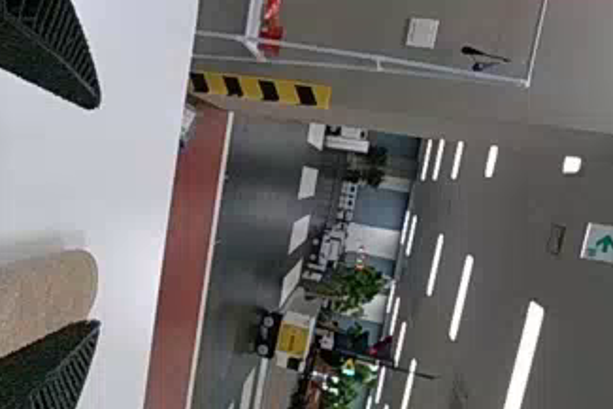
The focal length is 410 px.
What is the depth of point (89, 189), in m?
0.382
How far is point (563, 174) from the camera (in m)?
3.583
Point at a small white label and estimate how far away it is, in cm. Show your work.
Pixel: (606, 238)
Edges: (604, 260), (609, 227)
Apparent span = sqrt((609 - 604)^2 + (260 - 227)^2) = 33 px
Actual span ≈ 20.7 cm
Depth = focal length * actual span / apparent span = 410 * 20.7 / 33 = 257.2 cm
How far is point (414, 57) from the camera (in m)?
1.831
